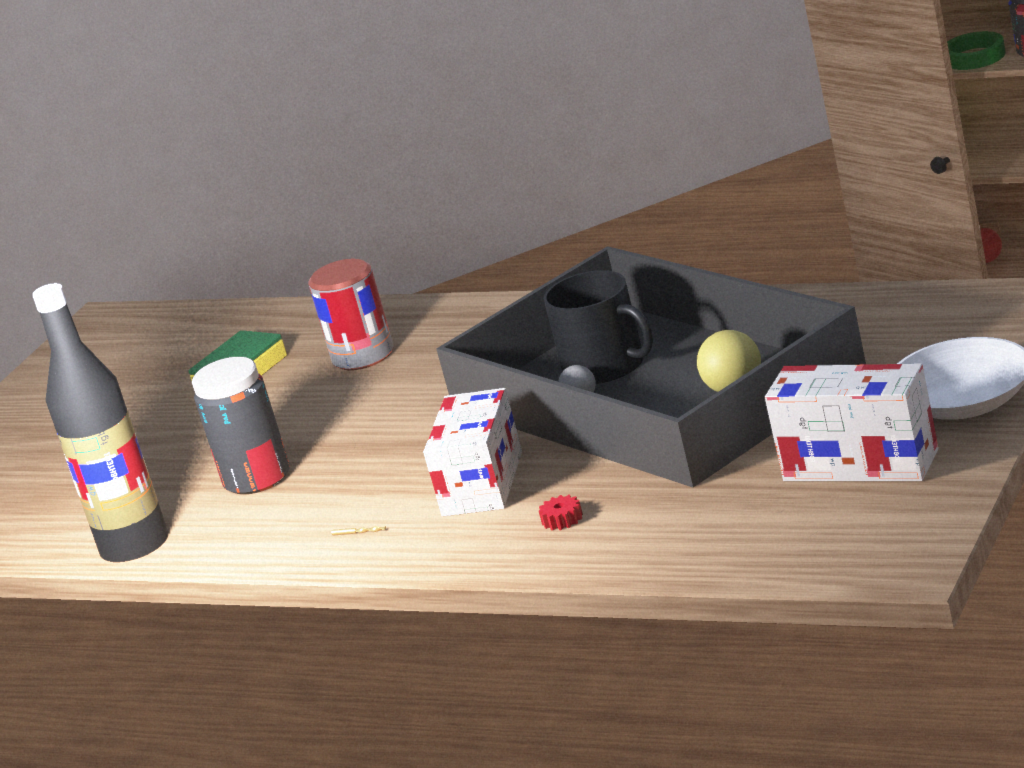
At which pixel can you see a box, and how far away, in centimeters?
(473, 452), 277.3 centimeters

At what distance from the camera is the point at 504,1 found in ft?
17.652

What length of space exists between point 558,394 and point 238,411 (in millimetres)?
341

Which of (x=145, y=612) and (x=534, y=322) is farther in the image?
(x=145, y=612)

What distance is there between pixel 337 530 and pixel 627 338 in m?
0.393

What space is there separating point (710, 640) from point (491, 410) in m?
1.403

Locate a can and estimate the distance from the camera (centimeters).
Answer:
[351, 314], 313.8 centimeters

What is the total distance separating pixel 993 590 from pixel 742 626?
1.234ft

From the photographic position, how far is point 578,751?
3.969 metres

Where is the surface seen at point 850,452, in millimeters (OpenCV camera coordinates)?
(326, 66, 2668)

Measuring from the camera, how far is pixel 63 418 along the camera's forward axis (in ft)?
9.254

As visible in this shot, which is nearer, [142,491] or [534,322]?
[142,491]

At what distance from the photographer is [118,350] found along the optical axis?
3384mm

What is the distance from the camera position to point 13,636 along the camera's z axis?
4.665 metres

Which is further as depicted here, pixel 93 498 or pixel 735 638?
pixel 735 638

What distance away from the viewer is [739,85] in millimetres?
5619

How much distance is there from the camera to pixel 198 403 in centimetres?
292.4

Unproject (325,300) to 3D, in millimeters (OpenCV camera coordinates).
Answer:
(-211, -94, 3135)

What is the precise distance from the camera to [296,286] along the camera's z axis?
5.443 metres
